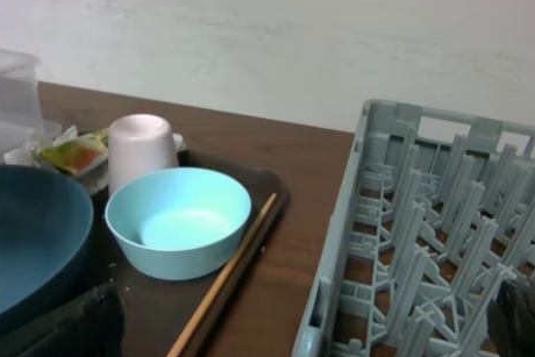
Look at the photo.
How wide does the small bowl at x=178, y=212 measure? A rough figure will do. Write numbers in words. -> Eleven centimetres
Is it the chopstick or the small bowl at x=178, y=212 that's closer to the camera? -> The chopstick
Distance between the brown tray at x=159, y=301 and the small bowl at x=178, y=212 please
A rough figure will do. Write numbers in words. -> Eleven centimetres
